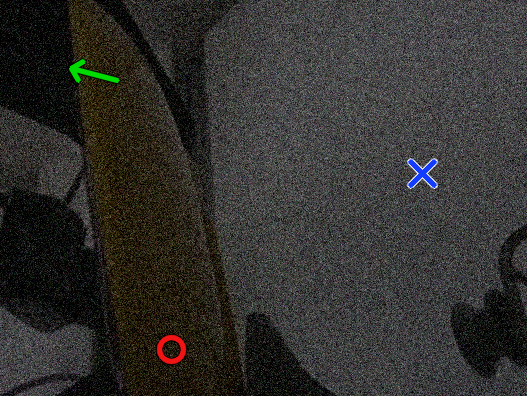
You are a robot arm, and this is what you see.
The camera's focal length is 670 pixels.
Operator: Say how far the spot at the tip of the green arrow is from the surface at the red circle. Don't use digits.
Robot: Ten centimetres.
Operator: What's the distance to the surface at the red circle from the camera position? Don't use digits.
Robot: Nine centimetres.
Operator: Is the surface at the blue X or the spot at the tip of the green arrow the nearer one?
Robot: The spot at the tip of the green arrow.
